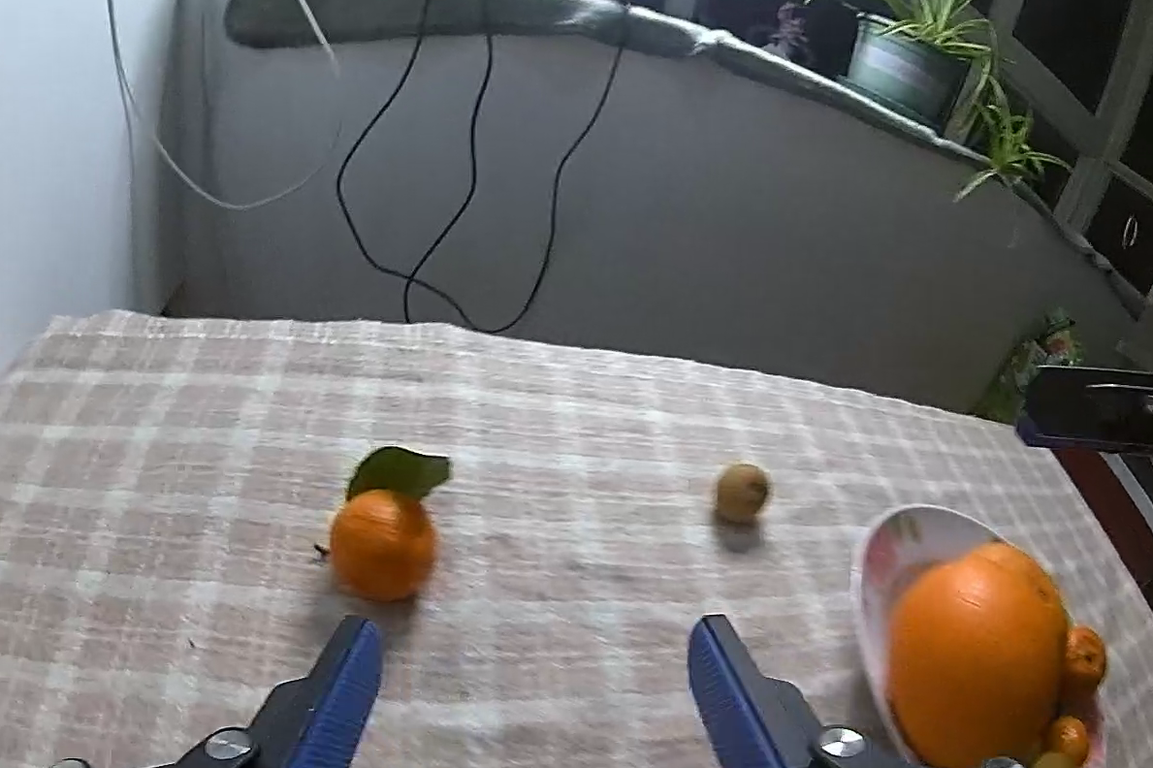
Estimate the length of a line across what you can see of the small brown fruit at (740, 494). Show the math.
Real span ~ 2.8 cm
Opposite edges: (727, 522), (754, 466)
Apparent span = sqrt((754 - 727)**2 + (522 - 466)**2) = 62 px
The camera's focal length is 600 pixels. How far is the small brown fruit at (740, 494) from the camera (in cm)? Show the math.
Depth = focal length * real span / apparent span = 600 * 2.8 / 62 = 27.1 cm
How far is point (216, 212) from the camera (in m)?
0.485
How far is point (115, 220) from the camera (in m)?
0.355
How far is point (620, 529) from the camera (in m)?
0.248
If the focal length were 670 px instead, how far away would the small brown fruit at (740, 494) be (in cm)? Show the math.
Depth = focal length * real span / apparent span = 670 * 2.8 / 62 = 30.3 cm
